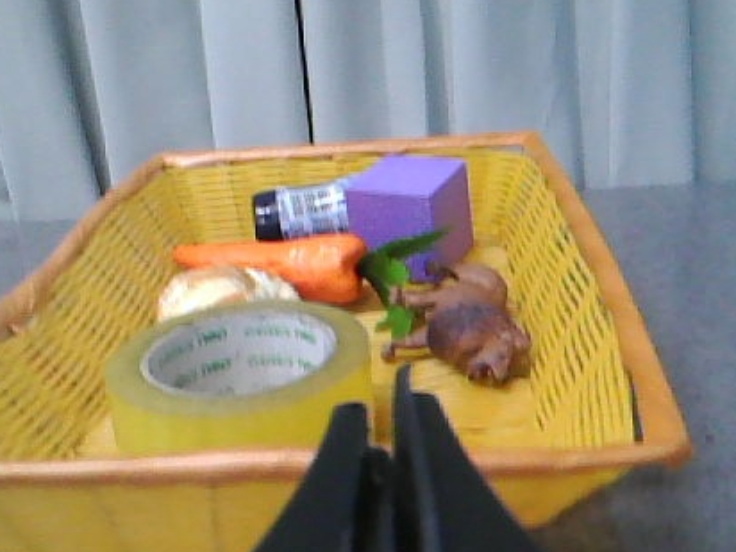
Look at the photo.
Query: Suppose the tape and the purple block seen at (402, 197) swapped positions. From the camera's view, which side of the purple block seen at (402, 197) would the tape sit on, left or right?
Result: right
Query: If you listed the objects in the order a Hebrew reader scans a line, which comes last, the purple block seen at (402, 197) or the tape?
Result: the tape
